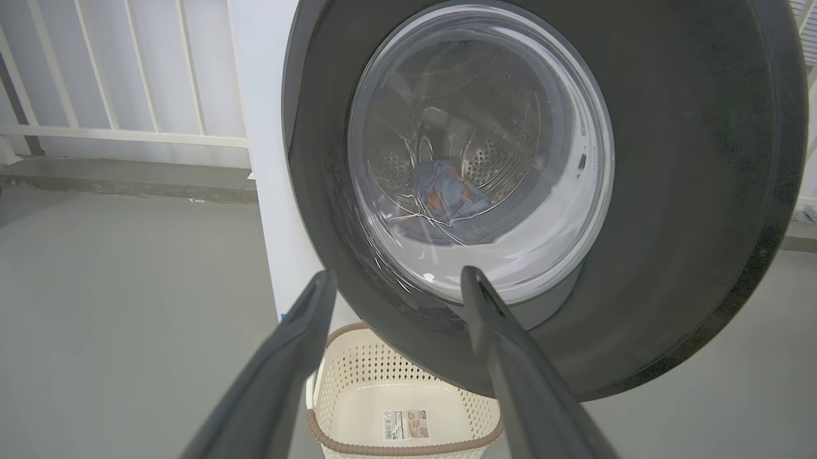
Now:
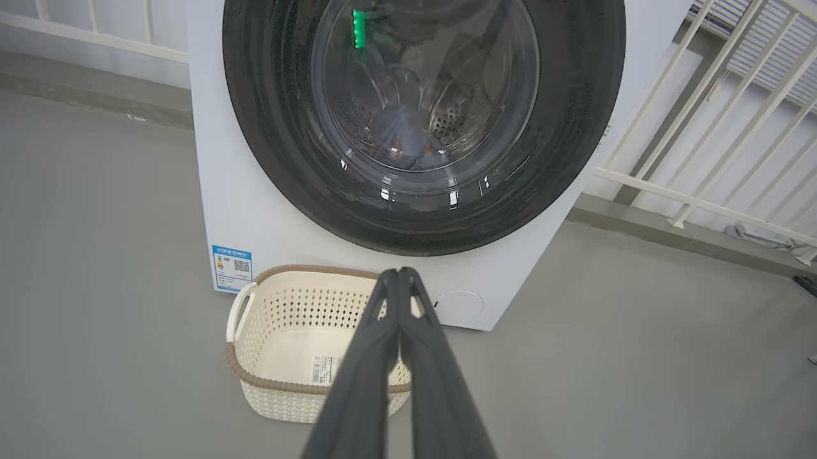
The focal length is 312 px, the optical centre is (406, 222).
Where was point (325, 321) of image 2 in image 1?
[390, 374]
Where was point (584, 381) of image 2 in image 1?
[673, 411]
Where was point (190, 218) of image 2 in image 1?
[254, 286]
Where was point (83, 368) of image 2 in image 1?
[178, 443]
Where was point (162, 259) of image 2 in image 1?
[234, 329]
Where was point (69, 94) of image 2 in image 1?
[139, 188]
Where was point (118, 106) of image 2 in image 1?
[181, 192]
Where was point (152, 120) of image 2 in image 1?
[210, 200]
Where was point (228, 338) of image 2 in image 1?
[308, 405]
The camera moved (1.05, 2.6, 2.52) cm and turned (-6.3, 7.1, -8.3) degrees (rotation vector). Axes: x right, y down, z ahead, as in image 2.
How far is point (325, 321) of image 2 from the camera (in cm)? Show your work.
In image 1: (390, 374)
Lens distortion: small
Corrected for the turn = (390, 374) rotated by (6.3, -7.1, 8.3) degrees = (334, 329)
Shift in x = 334 - 325 = 9 px, too small to triangulate
Estimated depth ~ 58.4 cm
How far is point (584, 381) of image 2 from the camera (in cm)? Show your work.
In image 1: (673, 411)
Lens distortion: too large to triangulate
Estimated depth ~ 63.2 cm
